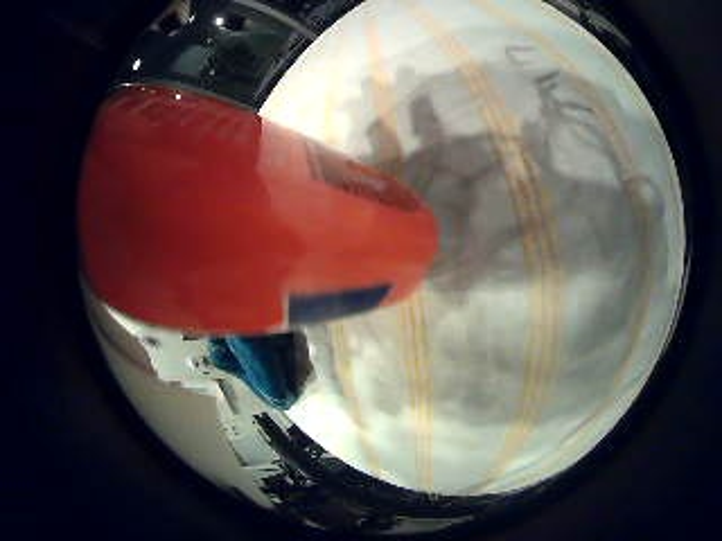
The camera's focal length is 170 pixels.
Quick one: depth of pixel (517, 267)? Depth: 6.1 cm.
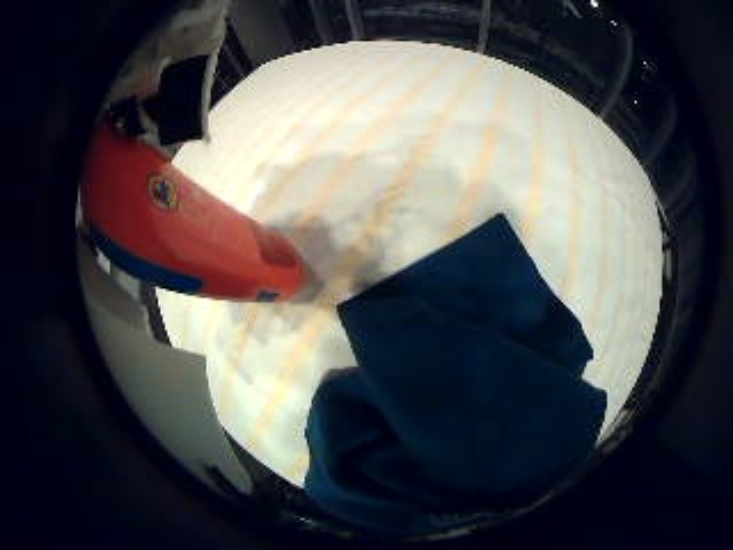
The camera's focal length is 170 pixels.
Quick one: depth of pixel (505, 324)? Depth: 11.0 cm.
